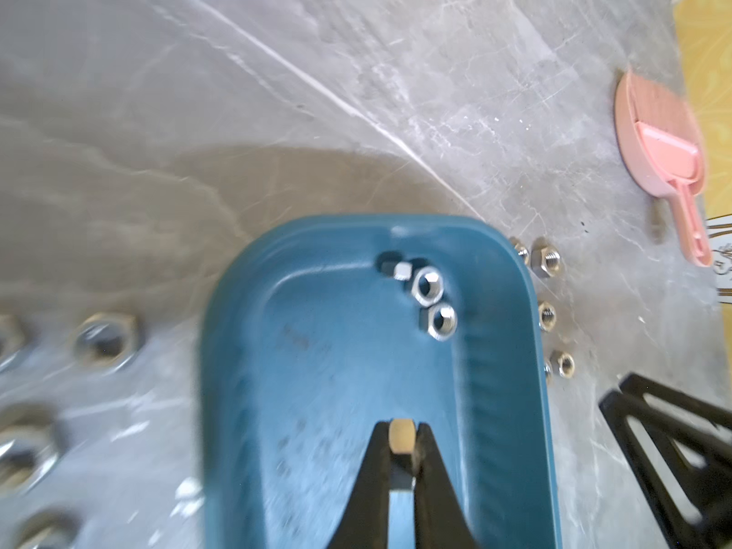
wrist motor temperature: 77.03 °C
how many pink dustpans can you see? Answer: just one
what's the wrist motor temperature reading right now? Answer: 77.03 °C
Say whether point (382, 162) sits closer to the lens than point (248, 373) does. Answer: no
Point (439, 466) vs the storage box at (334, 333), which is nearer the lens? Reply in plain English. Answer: Comparing point (439, 466) and the storage box at (334, 333), the smaller distance from the camera belongs to point (439, 466).
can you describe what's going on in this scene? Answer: a gripper is holding a small piece over a blue tray that sits on a grey marbled surface. there are a few metal nuts in the tray and more scattered on both sides of it. a pink dustpan and something yellow are over on the right.
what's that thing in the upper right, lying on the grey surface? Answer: a pink dustpan
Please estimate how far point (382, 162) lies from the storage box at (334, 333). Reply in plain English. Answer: Between point (382, 162) and the storage box at (334, 333), the distance is 113 millimeters.
